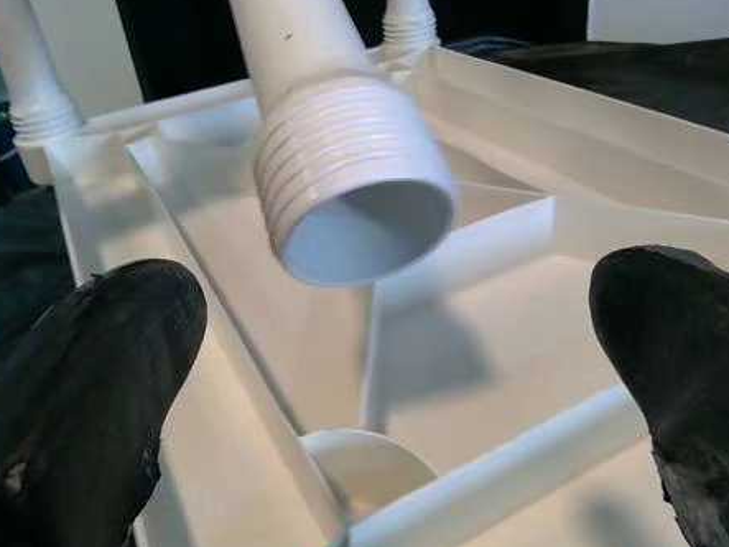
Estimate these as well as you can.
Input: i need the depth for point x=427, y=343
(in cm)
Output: I'd say 25.0 centimetres.
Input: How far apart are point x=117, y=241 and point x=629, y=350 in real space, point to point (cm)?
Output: Estimated: 30.4 centimetres.
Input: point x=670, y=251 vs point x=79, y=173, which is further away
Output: I think point x=79, y=173.
